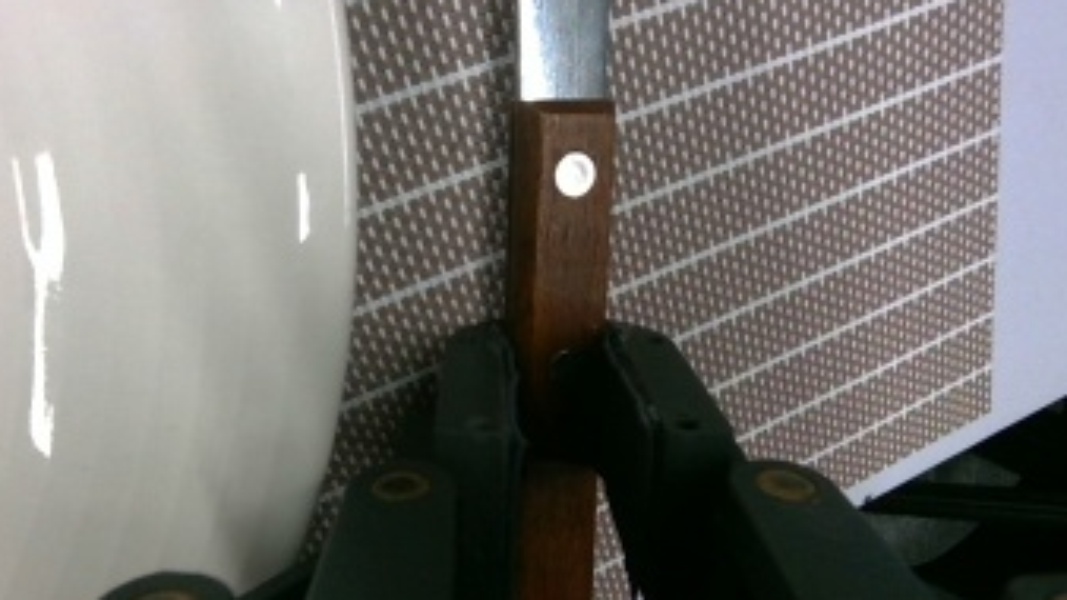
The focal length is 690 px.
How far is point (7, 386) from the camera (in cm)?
6.1
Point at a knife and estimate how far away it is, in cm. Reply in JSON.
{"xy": [563, 112], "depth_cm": 7.8}
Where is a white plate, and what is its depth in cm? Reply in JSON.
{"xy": [93, 150], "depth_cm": 5.5}
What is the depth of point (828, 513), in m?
0.064
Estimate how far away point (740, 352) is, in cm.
12.1
